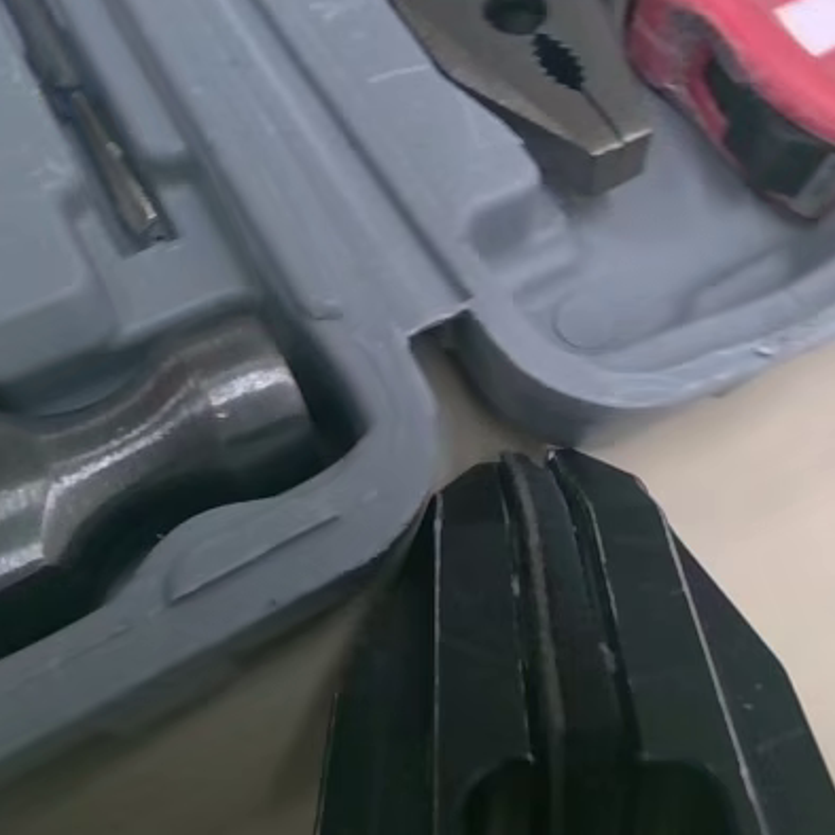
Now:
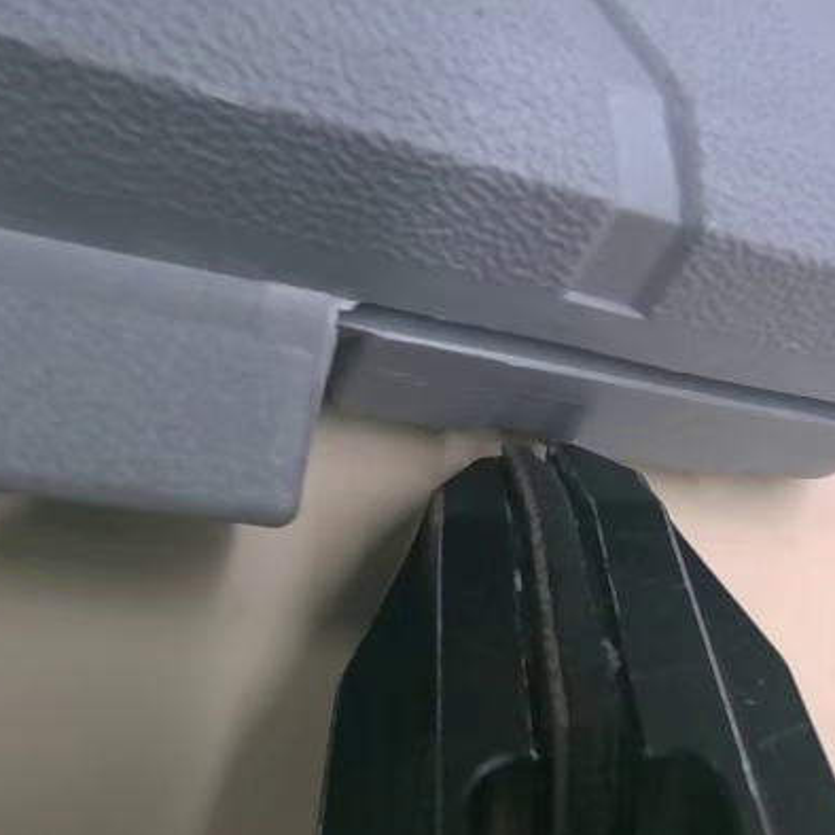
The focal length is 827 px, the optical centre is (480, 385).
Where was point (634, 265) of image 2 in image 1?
moved
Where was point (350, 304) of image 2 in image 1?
moved
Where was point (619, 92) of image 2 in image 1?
moved
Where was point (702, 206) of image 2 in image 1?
moved
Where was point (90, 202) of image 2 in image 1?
moved
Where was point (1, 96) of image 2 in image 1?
moved
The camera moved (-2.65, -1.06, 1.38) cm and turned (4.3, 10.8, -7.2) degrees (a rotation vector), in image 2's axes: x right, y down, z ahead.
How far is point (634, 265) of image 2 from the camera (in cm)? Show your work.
Match in image 1: it moved, so can't triangulate
Depth ≈ 7.0 cm
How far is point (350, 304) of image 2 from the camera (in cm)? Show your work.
Match in image 1: it moved, so can't triangulate
Depth ≈ 7.0 cm
